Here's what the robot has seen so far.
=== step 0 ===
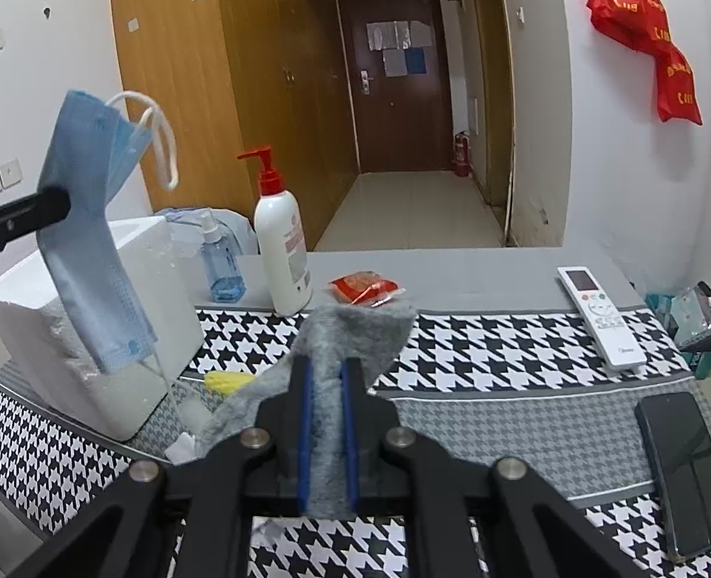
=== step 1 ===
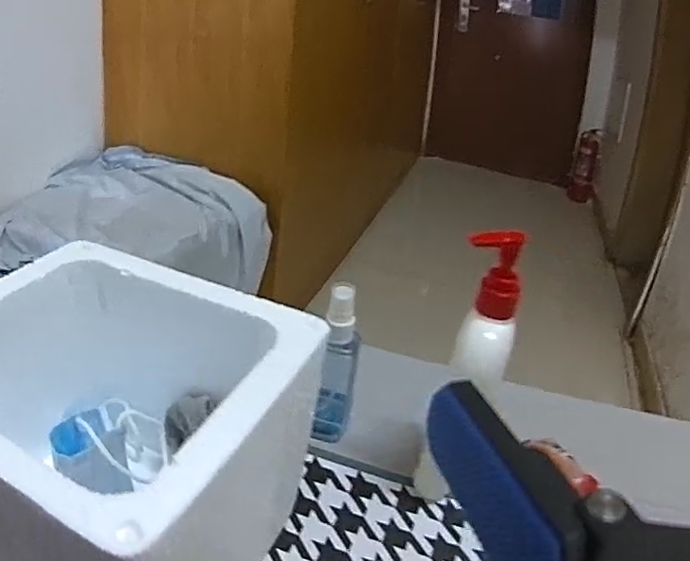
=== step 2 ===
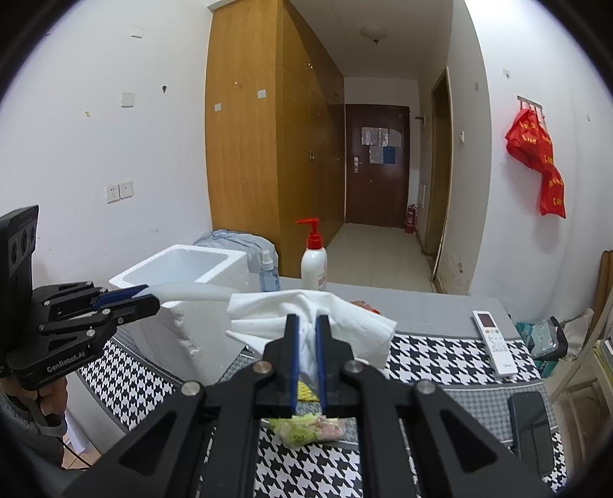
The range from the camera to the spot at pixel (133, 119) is 0.85 m.
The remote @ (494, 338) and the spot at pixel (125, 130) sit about 1.67 m from each other.
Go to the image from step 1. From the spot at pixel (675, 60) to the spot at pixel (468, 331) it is 2.56 m.
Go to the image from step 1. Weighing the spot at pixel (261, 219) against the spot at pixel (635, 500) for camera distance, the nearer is the spot at pixel (635, 500).
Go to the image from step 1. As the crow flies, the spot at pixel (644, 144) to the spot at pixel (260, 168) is 1.96 m.
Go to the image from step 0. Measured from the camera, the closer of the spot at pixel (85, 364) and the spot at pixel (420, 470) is the spot at pixel (420, 470).
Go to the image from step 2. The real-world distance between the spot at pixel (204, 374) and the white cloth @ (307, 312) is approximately 0.25 m.
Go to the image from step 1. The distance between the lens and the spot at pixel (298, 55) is 1.37 m.
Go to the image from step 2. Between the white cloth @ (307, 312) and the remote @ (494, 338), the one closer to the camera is the white cloth.
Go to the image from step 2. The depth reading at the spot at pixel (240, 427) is 0.05 m.
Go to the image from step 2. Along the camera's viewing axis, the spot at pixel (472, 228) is 1.19 m out.
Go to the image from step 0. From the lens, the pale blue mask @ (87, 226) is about 0.16 m away.
